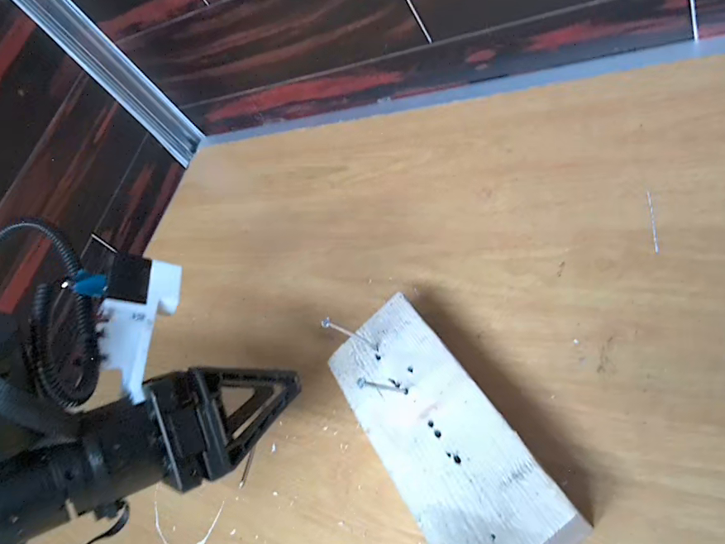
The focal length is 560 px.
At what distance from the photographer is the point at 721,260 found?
353mm

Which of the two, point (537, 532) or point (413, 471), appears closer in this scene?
point (537, 532)

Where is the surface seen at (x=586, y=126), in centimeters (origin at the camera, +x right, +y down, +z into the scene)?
(18.4, -10.9, 46.5)

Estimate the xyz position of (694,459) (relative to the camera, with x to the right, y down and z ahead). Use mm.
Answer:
(186, 99, 302)

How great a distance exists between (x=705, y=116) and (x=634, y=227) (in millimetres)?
96

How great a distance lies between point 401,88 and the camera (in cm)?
63.8

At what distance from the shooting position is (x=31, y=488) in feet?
0.988

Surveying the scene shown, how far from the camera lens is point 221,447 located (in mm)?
338

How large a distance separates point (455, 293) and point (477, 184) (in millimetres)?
102

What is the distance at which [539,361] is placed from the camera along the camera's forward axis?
0.383 meters

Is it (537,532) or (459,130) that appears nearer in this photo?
(537,532)

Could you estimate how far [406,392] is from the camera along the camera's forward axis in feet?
1.248

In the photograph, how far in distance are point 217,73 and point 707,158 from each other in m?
0.567

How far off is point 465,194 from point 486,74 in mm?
148

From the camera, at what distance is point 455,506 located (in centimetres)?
32.0

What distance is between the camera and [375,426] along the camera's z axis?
380 mm

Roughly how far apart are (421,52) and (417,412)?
0.364 metres

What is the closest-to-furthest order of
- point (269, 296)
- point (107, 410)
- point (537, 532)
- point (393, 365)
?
1. point (537, 532)
2. point (107, 410)
3. point (393, 365)
4. point (269, 296)

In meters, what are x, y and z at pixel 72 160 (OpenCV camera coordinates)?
(-0.390, -0.136, 0.763)

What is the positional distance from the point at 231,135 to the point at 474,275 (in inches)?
19.40

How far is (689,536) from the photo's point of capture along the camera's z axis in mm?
286

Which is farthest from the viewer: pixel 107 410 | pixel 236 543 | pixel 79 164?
pixel 79 164

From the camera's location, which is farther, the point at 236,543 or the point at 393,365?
the point at 236,543
